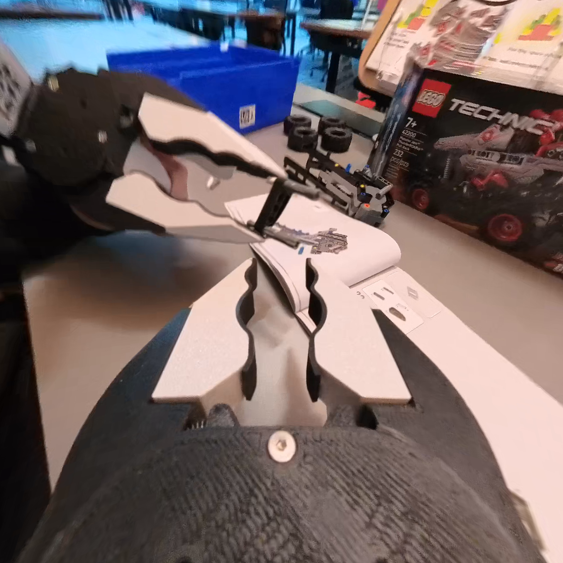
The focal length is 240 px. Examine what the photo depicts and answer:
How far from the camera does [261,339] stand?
0.640ft

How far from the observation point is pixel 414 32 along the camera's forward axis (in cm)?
36.0

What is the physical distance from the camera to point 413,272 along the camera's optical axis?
25.2 centimetres

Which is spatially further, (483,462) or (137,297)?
(137,297)

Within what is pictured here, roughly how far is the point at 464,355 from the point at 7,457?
344 millimetres

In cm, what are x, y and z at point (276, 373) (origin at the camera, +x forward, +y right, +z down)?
(17.8, -0.4, 6.9)

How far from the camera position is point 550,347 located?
0.662 ft

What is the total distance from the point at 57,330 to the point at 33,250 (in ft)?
0.302

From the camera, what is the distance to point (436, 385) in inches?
2.59

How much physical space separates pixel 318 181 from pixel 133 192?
24.1cm

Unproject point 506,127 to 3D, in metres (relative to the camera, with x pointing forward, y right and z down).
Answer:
(0.230, 0.219, -0.150)

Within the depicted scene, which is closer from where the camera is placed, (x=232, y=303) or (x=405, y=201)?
(x=232, y=303)

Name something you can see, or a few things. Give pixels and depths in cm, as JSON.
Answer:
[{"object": "booklet", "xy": [350, 256], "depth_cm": 22.6}, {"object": "beam", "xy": [274, 204], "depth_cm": 15.5}]

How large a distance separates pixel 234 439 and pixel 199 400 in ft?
0.055

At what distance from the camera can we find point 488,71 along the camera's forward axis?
284 millimetres

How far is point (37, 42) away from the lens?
2.783ft

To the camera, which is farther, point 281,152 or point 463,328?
point 281,152

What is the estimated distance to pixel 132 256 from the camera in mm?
246
